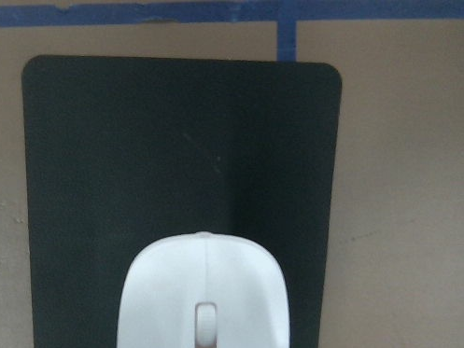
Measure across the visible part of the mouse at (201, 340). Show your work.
Real size ≈ 5.8 cm
Edge pixels: (117, 340), (288, 340)
Apparent size = 288 - 117 = 171 px
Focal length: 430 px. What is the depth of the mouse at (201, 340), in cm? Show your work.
Distance from the camera = focal length × real size / apparent size = 430 × 5.8 / 171 = 14.6 cm
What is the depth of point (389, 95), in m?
0.228
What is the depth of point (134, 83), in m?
0.222
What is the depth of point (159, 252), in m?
0.146
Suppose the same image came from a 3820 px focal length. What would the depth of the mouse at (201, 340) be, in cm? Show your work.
Distance from the camera = focal length × real size / apparent size = 3820 × 5.8 / 171 = 129.6 cm
